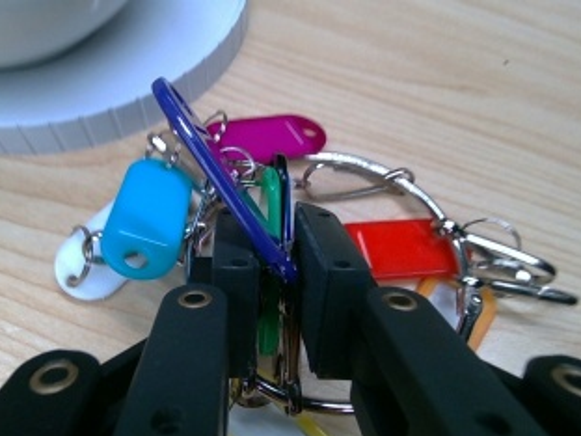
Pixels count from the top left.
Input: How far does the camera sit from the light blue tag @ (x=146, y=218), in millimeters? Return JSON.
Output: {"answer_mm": 95}
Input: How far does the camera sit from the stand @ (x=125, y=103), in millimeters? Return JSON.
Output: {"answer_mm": 139}
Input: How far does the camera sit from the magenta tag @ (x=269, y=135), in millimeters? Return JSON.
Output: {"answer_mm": 131}
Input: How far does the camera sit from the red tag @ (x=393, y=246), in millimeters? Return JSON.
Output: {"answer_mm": 121}
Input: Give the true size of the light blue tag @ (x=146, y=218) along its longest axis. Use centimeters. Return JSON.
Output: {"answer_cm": 3.1}
